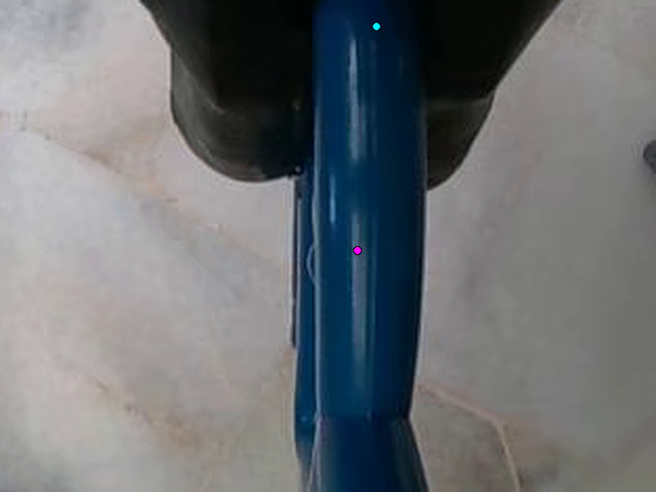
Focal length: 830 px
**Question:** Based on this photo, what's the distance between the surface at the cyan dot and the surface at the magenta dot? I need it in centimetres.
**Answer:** 1.7cm

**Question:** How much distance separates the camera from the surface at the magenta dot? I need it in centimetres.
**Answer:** 6.6cm

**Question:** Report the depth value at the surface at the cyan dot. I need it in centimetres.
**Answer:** 6.4cm

